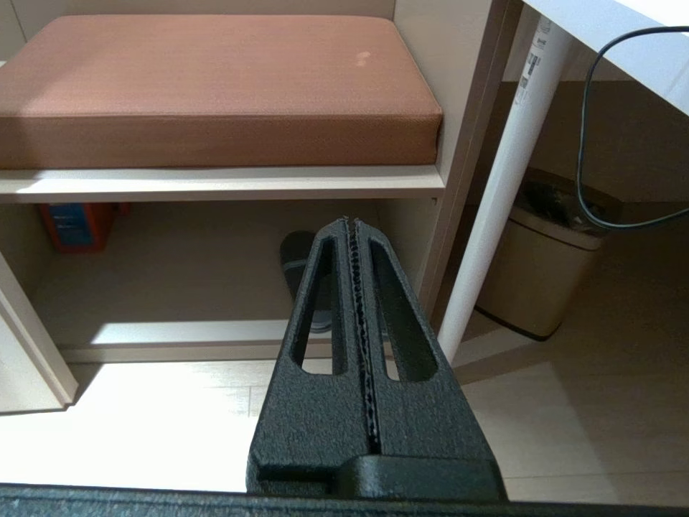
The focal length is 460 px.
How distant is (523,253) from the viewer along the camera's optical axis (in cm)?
92.7

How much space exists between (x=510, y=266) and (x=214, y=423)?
25.58 inches

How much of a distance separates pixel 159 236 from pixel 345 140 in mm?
605

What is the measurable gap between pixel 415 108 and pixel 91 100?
1.505 ft

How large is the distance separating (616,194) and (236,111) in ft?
3.963

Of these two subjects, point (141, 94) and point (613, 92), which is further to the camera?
point (613, 92)

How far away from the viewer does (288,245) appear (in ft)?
3.442

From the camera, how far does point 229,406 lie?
85.7cm

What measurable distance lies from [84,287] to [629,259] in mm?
1297

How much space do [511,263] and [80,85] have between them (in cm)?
82.8

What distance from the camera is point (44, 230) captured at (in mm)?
978

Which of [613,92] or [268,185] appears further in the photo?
[613,92]

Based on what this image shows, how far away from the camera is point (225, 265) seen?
1.027 metres

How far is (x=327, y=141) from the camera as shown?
2.209 feet

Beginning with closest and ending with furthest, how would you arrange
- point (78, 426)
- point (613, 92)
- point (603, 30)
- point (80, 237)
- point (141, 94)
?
1. point (603, 30)
2. point (141, 94)
3. point (78, 426)
4. point (80, 237)
5. point (613, 92)

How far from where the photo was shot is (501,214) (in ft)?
2.038

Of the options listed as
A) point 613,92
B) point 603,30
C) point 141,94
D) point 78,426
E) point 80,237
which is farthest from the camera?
point 613,92

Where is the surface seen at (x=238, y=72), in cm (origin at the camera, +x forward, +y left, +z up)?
(71.8, 16.8, 29.3)

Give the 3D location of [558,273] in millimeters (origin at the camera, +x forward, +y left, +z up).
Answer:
(905, -397, -29)

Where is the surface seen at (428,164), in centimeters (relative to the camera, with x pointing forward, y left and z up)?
(71.9, -12.6, 14.3)

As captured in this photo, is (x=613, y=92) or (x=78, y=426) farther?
(x=613, y=92)

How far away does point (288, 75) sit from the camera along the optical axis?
2.359 ft

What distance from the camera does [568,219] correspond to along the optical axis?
0.857 meters
